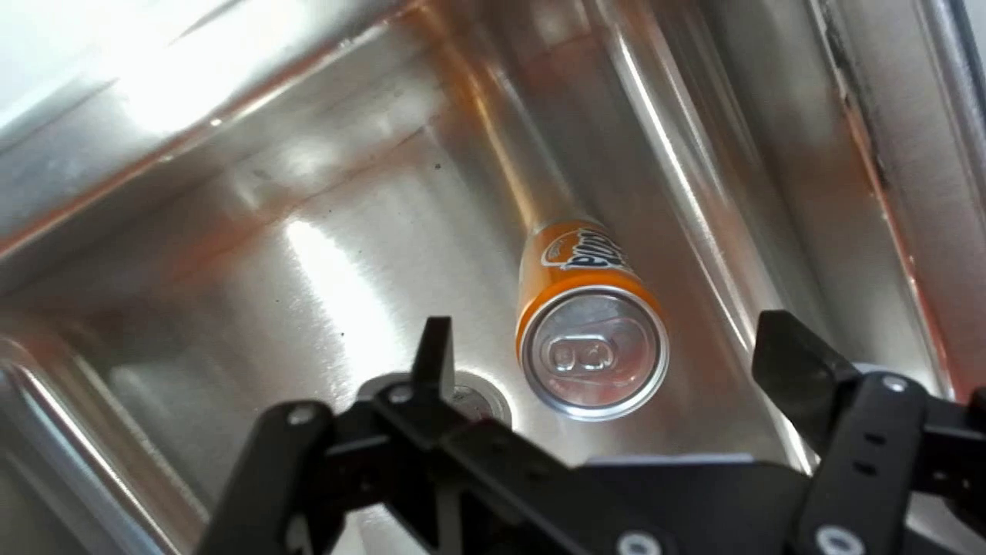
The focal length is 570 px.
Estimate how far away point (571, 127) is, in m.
0.269
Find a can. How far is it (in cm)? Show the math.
Location: (590, 326)
Edges: (518, 361), (643, 286)
Apparent size = sqrt((643 - 518)**2 + (361 - 286)**2) = 146 px
Real size ~ 4.8 cm
Distance from the camera = focal length * real size / apparent size = 570 * 4.8 / 146 = 18.7 cm
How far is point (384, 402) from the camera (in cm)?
11.3
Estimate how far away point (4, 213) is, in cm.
17.4
